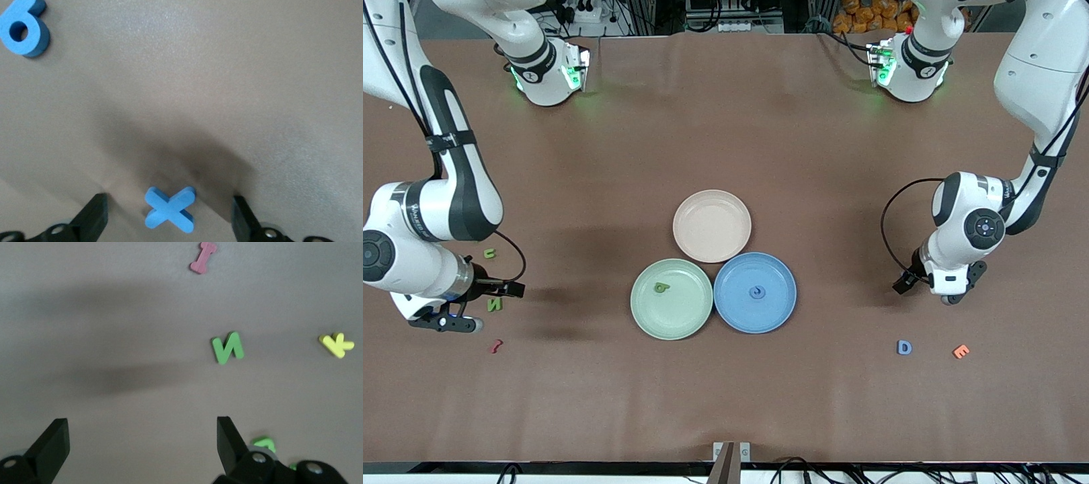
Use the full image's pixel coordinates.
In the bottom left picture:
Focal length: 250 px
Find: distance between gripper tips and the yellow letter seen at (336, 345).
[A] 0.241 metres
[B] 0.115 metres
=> A
